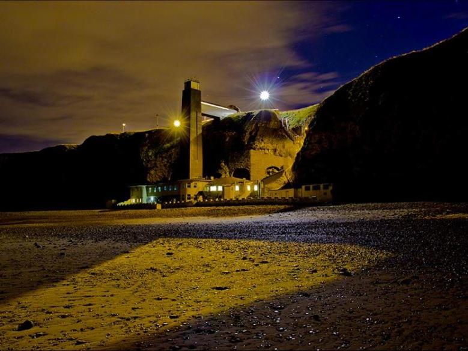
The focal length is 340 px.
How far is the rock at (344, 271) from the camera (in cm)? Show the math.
Edge pixels: (338, 270), (352, 275)
Actual size: about 31.7 cm
Size in pixels = sqrt((352 - 338)^2 + (275 - 270)^2) = 15 px
Depth = focal length * actual size / size in pixels = 340 * 31.7 / 15 = 718.5 cm
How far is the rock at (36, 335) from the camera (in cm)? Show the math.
Edge pixels: (30, 337), (45, 333)
Actual size: about 19.6 cm
Size in pixels = sqrt((45 - 30)^2 + (337 - 333)^2) = 16 px
Depth = focal length * actual size / size in pixels = 340 * 19.6 / 16 = 416.5 cm
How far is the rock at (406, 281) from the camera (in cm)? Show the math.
Edge pixels: (399, 282), (411, 280)
Actual size: about 23.2 cm
Size in pixels = sqrt((411 - 399)^2 + (282 - 280)^2) = 12 px
Depth = focal length * actual size / size in pixels = 340 * 23.2 / 12 = 657.3 cm
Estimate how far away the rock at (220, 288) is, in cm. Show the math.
Edge pixels: (211, 288), (229, 288)
Actual size: about 32.1 cm
Size in pixels = 229 - 211 = 18 px
Depth = focal length * actual size / size in pixels = 340 * 32.1 / 18 = 606.3 cm
